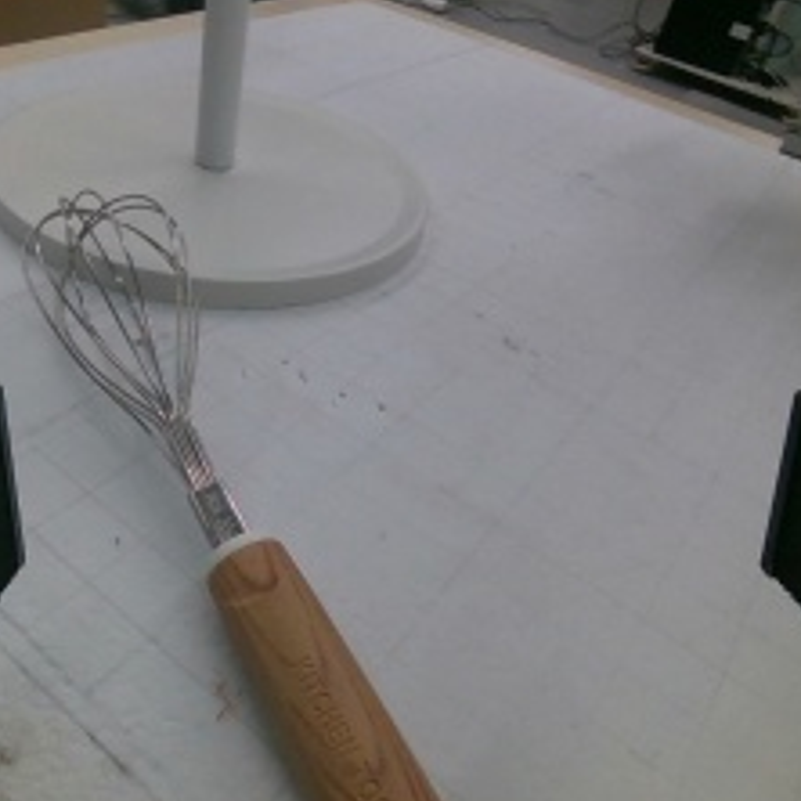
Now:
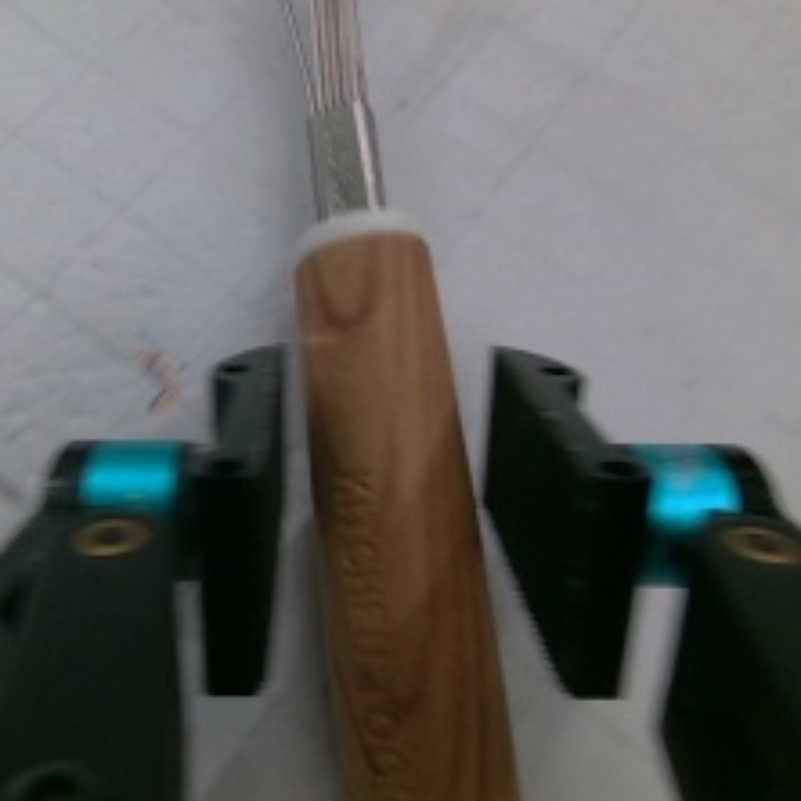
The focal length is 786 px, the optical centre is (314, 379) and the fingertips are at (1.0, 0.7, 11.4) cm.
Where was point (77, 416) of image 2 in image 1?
[170, 721]
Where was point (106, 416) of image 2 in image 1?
[189, 722]
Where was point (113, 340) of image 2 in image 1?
[196, 673]
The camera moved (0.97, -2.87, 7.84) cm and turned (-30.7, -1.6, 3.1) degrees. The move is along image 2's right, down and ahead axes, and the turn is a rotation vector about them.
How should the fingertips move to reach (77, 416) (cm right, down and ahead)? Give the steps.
In image 1: (170, 721)
Lens distortion: small
Without the rotation = (170, 721) rotated by (30.7, 1.6, -3.1) degrees = (209, 286)
Parallax in x = 209 - 77 = 132 px
Pixels from centre = 209 - 314 = -105 px
Depth = (focal length × move right - pixels from centre × move ahead) / parallax = (786 × 0.97 - (-105) × 7.84) / 132 = (762.42 - (-823.2)) / 132 = 1585.62 / 132 = 12.0 cm
Right of the camera = (x - centre x) × depth / focal length = (77 - 314) × 12.0 / 786 = -3.6 cm
Down from the camera = (y - centre y) × depth / focal length = (416 - 379) × 12.0 / 786 = 0.6 cm
From the fingertips = (right, down, depth) - fingertips = (-3.6, 0.6, 12.0) - (1.0, 0.7, 11.4) = (-4.6, -0.1, 0.6) cm
Between the fingers? maybe
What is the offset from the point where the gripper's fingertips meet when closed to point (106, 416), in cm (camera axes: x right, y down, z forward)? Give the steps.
In image 1: (189, 722)
Lens distortion: small
Without the rotation = (189, 722) rotated by (30.7, 1.6, -3.1) degrees = (227, 286)
Parallax in y = 286 - 416 = -130 px
Pixels from centre = 286 - 379 = -93 px
Depth = (focal length × move down - pixels from centre × move ahead) / parallax = (786 × (-2.87) - (-93) × 7.84) / (-130) = (-2255.82 - (-729.12)) / (-130) = -1526.7 / (-130) = 11.7 cm
Right of the camera = (x - centre x) × depth / focal length = (106 - 314) × 11.7 / 786 = -3.1 cm
Down from the camera = (y - centre y) × depth / focal length = (416 - 379) × 11.7 / 786 = 0.6 cm
From the fingertips = (right, down, depth) - fingertips = (-3.1, 0.6, 11.7) - (1.0, 0.7, 11.4) = (-4.1, -0.1, 0.3) cm
Between the fingers? maybe
